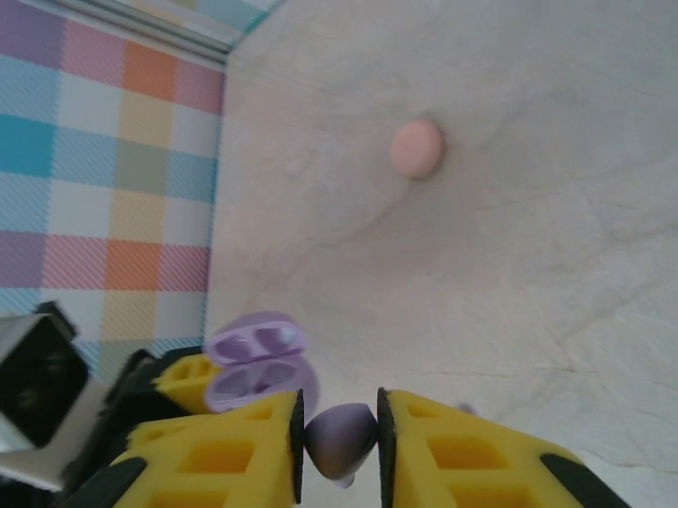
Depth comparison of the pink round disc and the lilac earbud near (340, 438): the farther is the pink round disc.
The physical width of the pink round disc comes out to 1.8 inches.
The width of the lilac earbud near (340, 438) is 0.6 inches.
